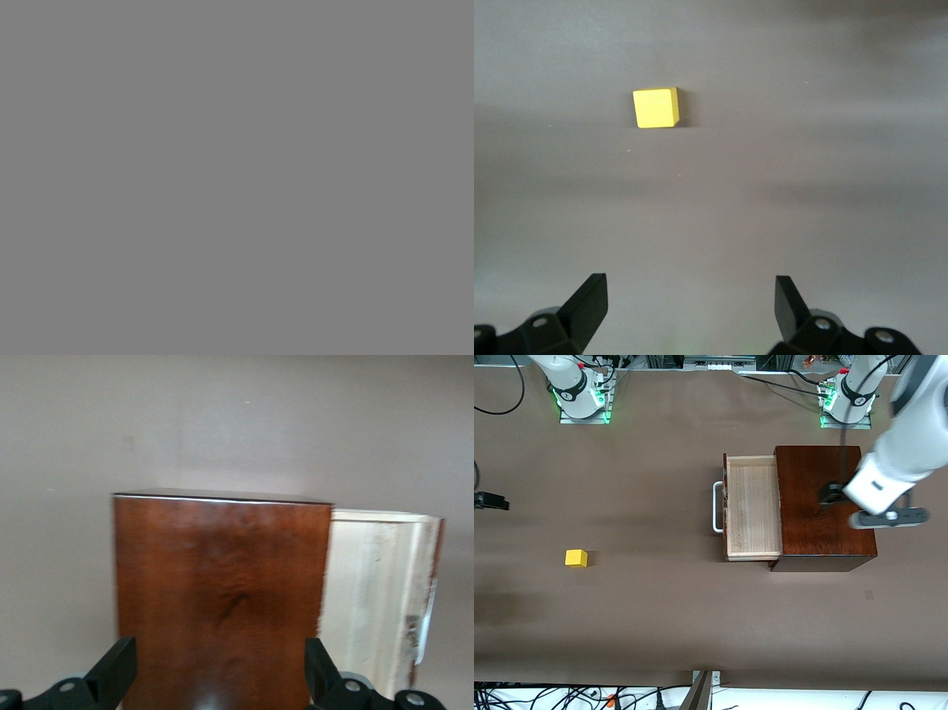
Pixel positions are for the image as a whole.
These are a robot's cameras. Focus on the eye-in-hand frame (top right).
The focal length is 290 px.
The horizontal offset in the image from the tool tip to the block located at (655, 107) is 2.4 in to the left.
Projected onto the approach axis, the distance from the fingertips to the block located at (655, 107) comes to 9.0 in.
